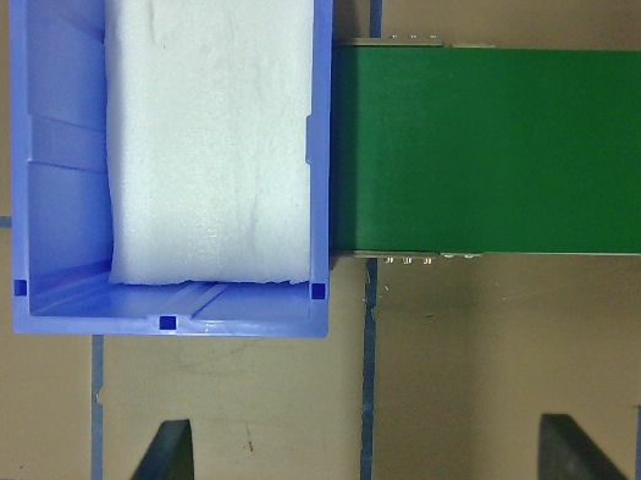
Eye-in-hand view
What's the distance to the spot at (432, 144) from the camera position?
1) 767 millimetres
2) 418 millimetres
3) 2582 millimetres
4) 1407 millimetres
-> 2)
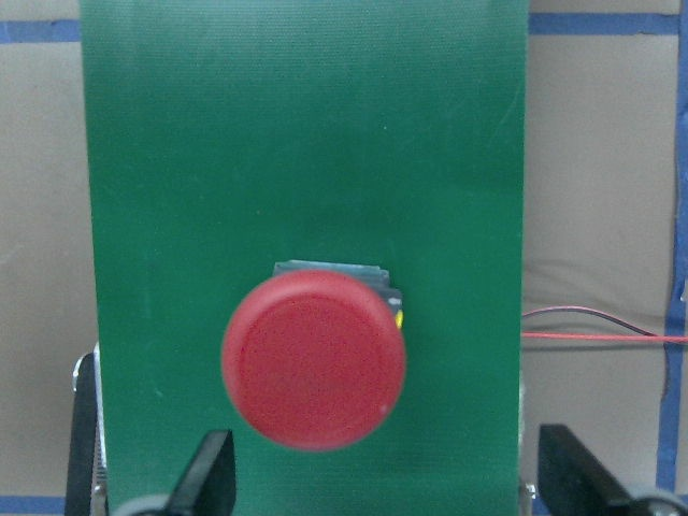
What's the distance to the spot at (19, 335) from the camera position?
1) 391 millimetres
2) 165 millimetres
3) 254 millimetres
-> 3)
